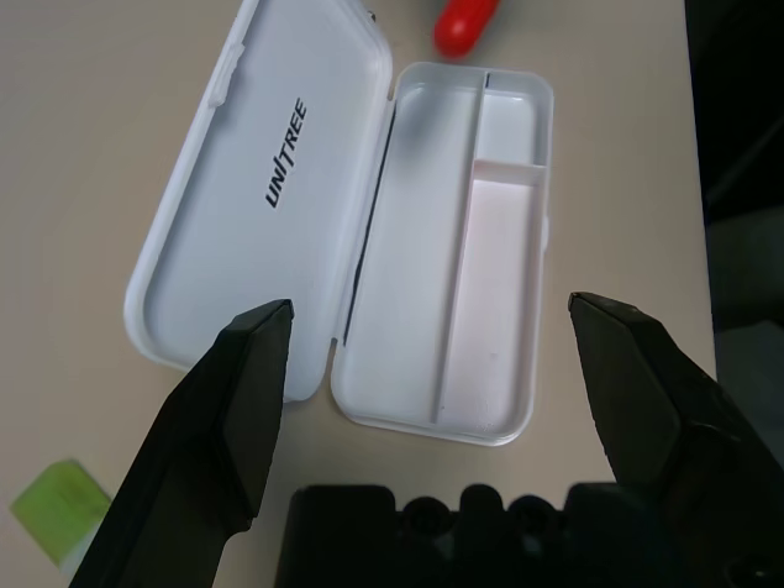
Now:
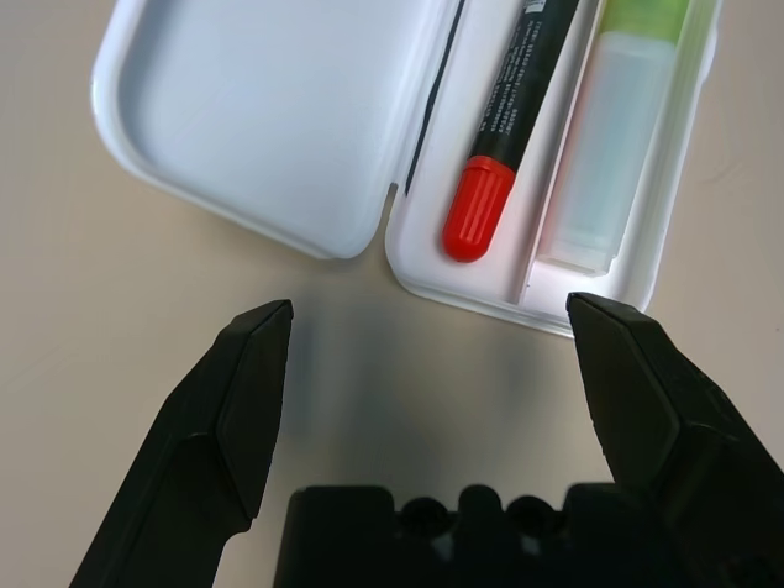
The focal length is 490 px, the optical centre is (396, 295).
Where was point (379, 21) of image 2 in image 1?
[315, 225]
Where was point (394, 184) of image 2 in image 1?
[334, 339]
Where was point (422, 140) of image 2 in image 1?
[353, 302]
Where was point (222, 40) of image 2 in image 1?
[209, 256]
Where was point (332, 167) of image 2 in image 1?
hidden
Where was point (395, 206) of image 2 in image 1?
[337, 355]
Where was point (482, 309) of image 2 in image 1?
[411, 429]
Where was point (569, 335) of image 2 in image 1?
[480, 442]
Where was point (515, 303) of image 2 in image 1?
[435, 422]
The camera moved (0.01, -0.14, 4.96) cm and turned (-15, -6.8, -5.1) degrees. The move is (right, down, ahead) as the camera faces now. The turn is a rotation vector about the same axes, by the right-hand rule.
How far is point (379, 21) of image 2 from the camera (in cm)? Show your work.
In image 1: (315, 225)
Lens distortion: small
Corrected for the turn = (315, 225) rotated by (15, 6.8, 5.1) degrees = (383, 83)
Shift in y = 83 - 21 = 62 px
Pixels from centre = 83 - 295 = -212 px
Depth = (focal length × move down - pixels from centre × move ahead) / shift = (490 × (-0.14) - (-212) × 4.96) / 62 = (-68.6 - (-1051.52)) / 62 = 982.92 / 62 = 15.9 cm
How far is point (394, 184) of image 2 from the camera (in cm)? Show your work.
In image 1: (334, 339)
Lens distortion: small
Corrected for the turn = (334, 339) rotated by (15, 6.8, 5.1) degrees = (394, 207)
Shift in y = 207 - 184 = 23 px
Pixels from centre = 207 - 295 = -88 px
Depth = (focal length × move down - pixels from centre × move ahead) / shift = (490 × (-0.14) - (-88) × 4.96) / 23 = (-68.6 - (-436.48)) / 23 = 367.88 / 23 = 16.0 cm
